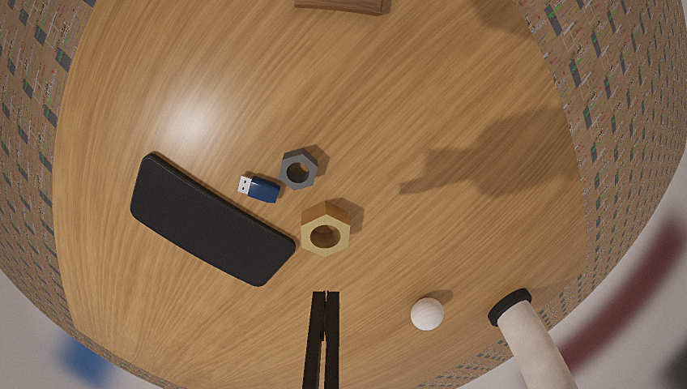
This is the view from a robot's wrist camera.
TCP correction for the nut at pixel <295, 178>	left 3 centimeters, up 3 centimeters
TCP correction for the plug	left 5 centimeters, up 3 centimeters
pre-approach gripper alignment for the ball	right 11 centimeters, down 14 centimeters
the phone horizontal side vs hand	left
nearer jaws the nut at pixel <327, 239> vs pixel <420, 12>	the nut at pixel <327, 239>
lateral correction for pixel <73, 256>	left 39 centimeters
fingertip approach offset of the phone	7 centimeters
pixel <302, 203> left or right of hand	left
